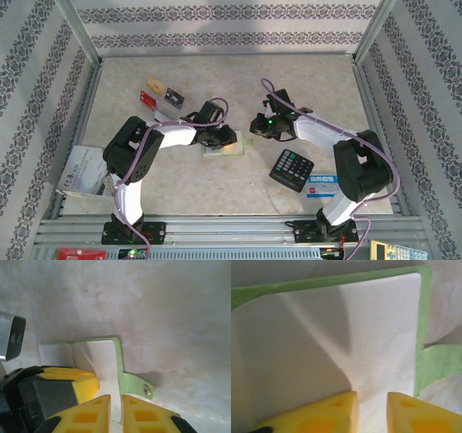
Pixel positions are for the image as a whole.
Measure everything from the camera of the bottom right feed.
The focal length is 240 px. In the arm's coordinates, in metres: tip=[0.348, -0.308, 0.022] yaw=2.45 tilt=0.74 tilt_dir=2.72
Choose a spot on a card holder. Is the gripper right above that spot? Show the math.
Card holder: pixel (380, 314)
Where the gripper would land: (362, 397)
Gap right in the picture: about 0.008 m
Gap up in the picture: about 0.034 m
Picture right, in the arm's axes = (cos(yaw), sin(yaw)) = (cos(2.45), sin(2.45)) = (-0.770, 0.638)
Picture up, in the arm's axes = (-sin(yaw), cos(yaw)) = (-0.638, -0.770)
Move = gap right * picture right + gap up * picture up = 0.008 * (-0.770, 0.638) + 0.034 * (-0.638, -0.770) = (-0.028, -0.021) m
Goal = tip + move = (0.348, -0.308) + (-0.028, -0.021) = (0.320, -0.329) m
Distance to move = sqrt((-0.028)^2 + (-0.021)^2) = 0.035 m
Lined up (within 0.02 m)? 0.035 >= 0.02, so no
